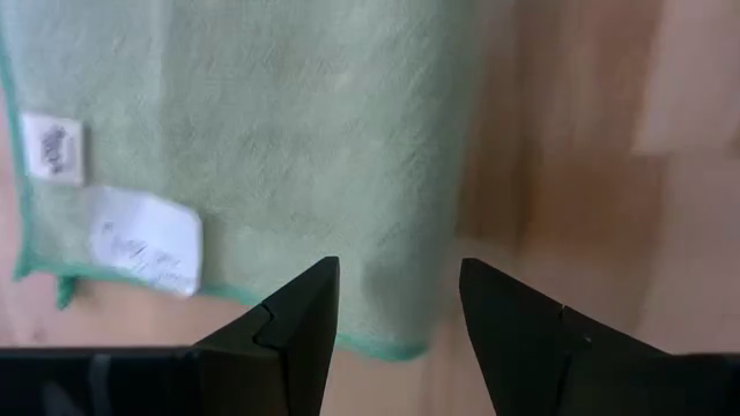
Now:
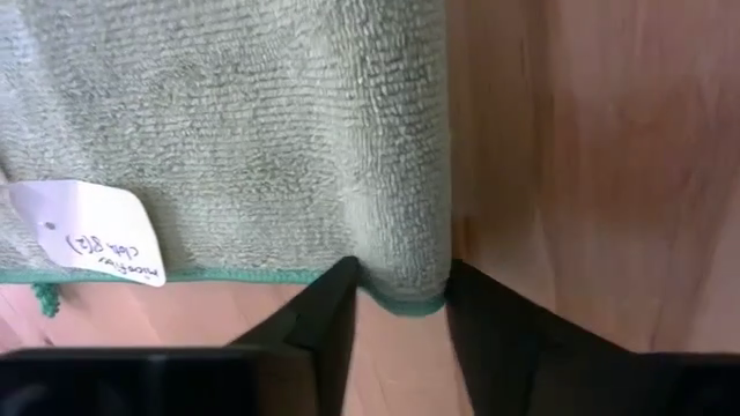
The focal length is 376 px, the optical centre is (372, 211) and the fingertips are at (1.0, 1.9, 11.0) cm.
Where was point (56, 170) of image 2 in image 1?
[134, 185]
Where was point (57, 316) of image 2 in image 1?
[65, 310]
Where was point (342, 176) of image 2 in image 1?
[365, 227]
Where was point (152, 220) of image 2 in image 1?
[200, 236]
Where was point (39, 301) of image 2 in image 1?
[58, 293]
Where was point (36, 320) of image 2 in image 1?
[40, 313]
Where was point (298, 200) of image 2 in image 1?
[327, 247]
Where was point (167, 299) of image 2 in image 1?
[180, 307]
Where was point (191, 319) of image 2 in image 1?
[194, 327]
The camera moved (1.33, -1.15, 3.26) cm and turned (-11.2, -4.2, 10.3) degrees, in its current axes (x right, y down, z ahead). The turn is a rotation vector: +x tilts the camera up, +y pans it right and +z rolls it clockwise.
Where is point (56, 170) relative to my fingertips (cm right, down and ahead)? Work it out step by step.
Same point in image 1: (134, 185)
Lens distortion: small
Without the rotation = (134, 185) rotated by (11.2, 4.2, -10.3) degrees = (159, 153)
Shift in x = 159 - 56 = 103 px
Pixels from centre = 159 - 372 = -213 px
Depth = (focal length * move right - pixels from centre * move ahead) / shift = (376 * 1.33 - (-213) * 3.26) / 103 = (500.08 - (-694.38)) / 103 = 1194.46 / 103 = 11.6 cm
Right of the camera: about -9.9 cm
Down from the camera: about -1.3 cm
From the fingertips = (right, down, depth) - fingertips = (-9.9, -1.3, 11.6) - (1.0, 1.9, 11.0) = (-10.9, -3.2, 0.6) cm
Between the fingers? no
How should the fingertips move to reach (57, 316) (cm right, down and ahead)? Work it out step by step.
Same point in image 1: (65, 310)
Lens distortion: small
Without the rotation = (65, 310) rotated by (11.2, 4.2, -10.3) degrees = (134, 277)
Shift in x = 134 - 57 = 77 px
Pixels from centre = 134 - 372 = -238 px
Depth = (focal length * move right - pixels from centre * move ahead) / shift = (376 * 1.33 - (-238) * 3.26) / 77 = (500.08 - (-775.88)) / 77 = 1275.96 / 77 = 16.6 cm
Right of the camera: about -14.1 cm
Down from the camera: about 4.7 cm
From the fingertips = (right, down, depth) - fingertips = (-14.1, 4.7, 16.6) - (1.0, 1.9, 11.0) = (-15.1, 2.8, 5.6) cm
Between the fingers? no
